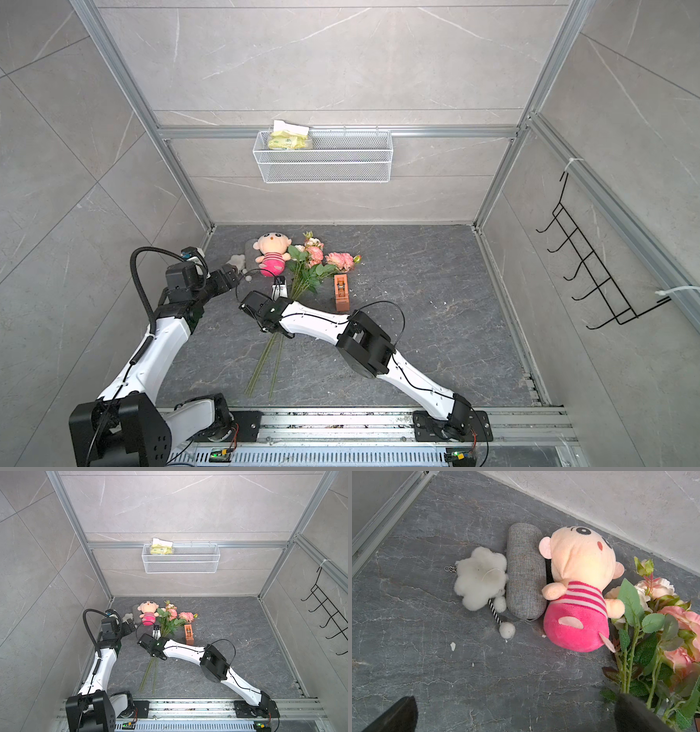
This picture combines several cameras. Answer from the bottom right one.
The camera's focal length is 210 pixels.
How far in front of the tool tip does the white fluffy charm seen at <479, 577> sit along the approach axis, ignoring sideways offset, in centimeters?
20.0
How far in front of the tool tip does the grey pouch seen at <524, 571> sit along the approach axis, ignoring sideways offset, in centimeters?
22.4
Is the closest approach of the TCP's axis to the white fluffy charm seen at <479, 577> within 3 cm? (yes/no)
no
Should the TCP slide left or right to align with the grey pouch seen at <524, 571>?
right
